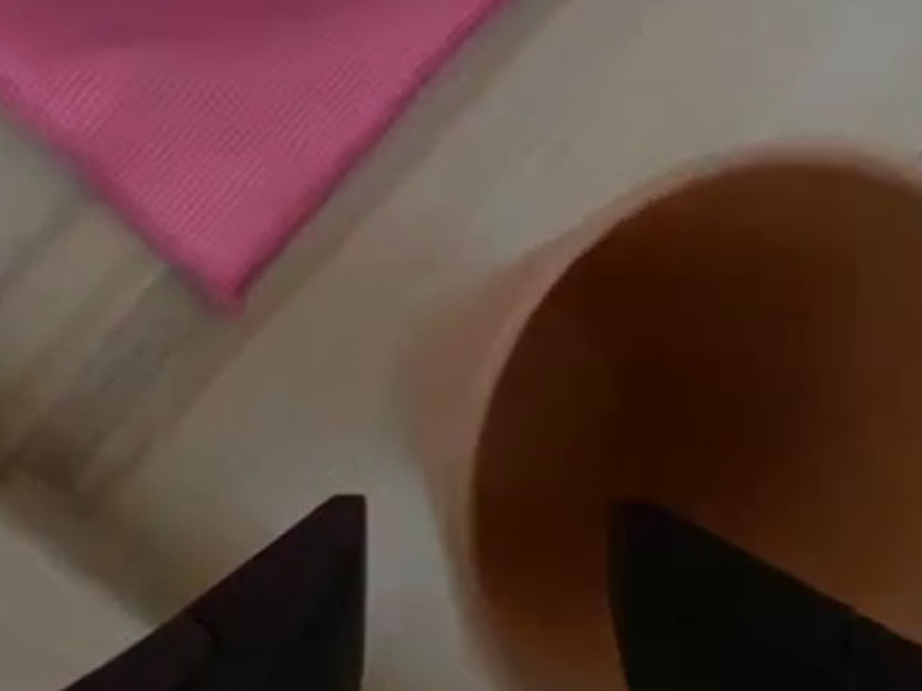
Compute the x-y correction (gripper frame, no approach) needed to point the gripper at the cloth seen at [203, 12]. left by 2.2 inches, up by 2.5 inches
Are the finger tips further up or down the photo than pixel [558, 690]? up
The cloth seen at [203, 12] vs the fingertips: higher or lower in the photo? higher
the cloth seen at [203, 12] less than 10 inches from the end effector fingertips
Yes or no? yes
